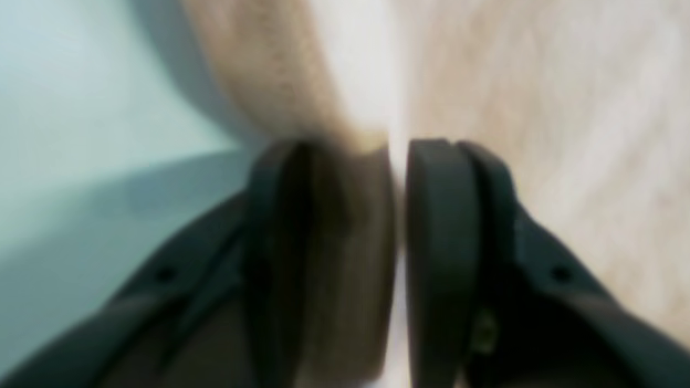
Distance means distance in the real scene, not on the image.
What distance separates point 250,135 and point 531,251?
66 mm

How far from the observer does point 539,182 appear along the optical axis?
5.17 inches

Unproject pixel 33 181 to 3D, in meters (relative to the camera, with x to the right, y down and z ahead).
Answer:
(-0.063, -0.002, 0.125)

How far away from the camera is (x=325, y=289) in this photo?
0.11 meters

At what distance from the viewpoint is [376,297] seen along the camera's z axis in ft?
0.37

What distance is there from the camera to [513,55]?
13.5cm

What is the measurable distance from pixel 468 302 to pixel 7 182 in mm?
96

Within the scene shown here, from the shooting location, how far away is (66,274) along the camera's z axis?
4.81 inches

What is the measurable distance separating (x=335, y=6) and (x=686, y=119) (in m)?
0.09

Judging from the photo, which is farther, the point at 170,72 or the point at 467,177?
the point at 170,72

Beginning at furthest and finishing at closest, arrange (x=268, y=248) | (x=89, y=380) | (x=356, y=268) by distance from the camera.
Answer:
1. (x=356, y=268)
2. (x=268, y=248)
3. (x=89, y=380)

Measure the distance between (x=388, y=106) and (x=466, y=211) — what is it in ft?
0.14

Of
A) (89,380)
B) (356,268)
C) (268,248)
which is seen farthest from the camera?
(356,268)

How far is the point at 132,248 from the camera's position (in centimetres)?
12.4

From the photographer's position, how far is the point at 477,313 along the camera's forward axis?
0.282 feet

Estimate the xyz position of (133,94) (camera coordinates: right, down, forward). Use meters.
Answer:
(-0.044, -0.021, 0.128)

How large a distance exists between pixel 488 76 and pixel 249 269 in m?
0.08

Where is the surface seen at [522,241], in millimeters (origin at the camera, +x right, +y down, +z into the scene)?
(26, 7, 87)

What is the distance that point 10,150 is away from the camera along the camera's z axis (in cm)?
12.5

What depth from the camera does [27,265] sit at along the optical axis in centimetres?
12.2

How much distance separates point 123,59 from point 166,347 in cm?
7.6

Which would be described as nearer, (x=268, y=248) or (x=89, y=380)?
(x=89, y=380)

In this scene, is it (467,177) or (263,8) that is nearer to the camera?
(467,177)
